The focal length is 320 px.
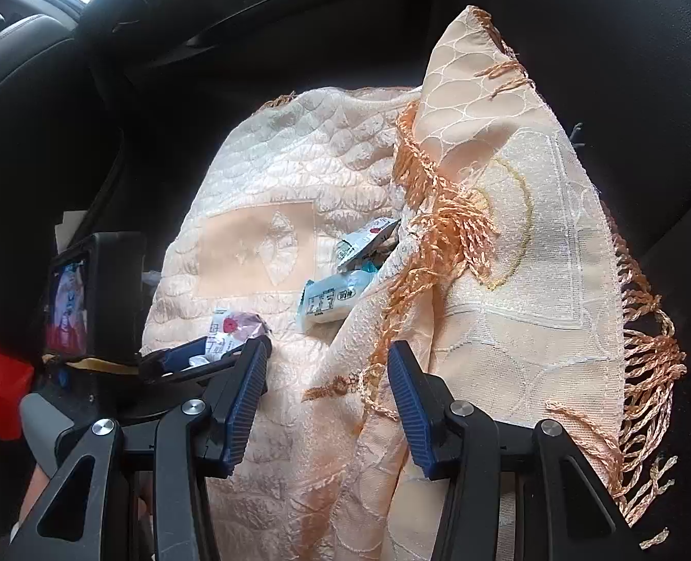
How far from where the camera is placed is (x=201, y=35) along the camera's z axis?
0.392 metres

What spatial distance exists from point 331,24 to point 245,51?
15.8 centimetres

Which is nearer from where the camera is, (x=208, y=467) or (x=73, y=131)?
(x=208, y=467)

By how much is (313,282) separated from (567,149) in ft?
0.752

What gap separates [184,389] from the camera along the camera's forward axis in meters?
0.132

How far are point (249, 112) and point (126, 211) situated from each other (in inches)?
12.24

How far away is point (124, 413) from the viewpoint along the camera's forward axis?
3.95 inches

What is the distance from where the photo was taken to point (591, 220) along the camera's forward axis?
0.326ft

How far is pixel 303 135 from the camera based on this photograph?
390 mm

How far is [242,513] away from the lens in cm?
17.8

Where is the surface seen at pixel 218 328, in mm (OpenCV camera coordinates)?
(-103, 40, 241)

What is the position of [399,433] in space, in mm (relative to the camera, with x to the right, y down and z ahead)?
(23, 63, 119)

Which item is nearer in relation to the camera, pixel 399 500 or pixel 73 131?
pixel 399 500

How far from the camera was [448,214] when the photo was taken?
5.66 inches

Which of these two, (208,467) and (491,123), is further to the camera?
(491,123)

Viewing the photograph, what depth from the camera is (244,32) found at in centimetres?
38.6

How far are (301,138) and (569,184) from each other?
34.9 centimetres
